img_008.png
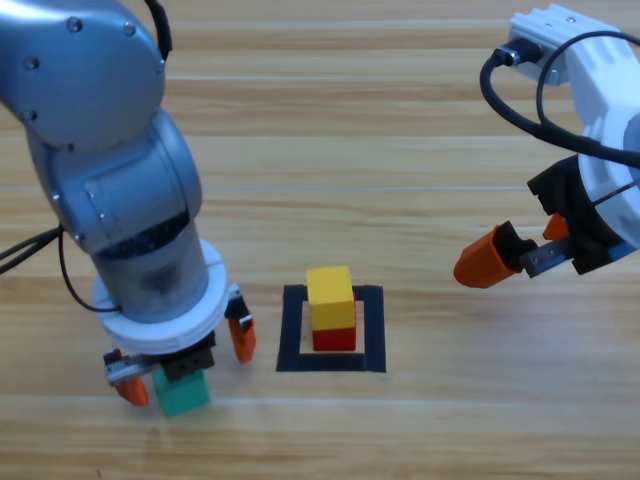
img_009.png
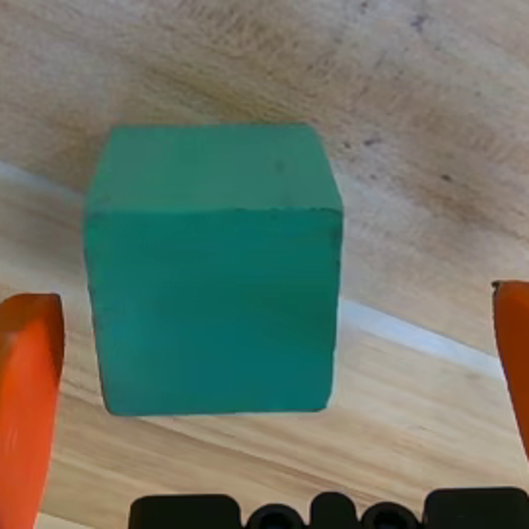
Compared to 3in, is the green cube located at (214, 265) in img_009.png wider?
No.

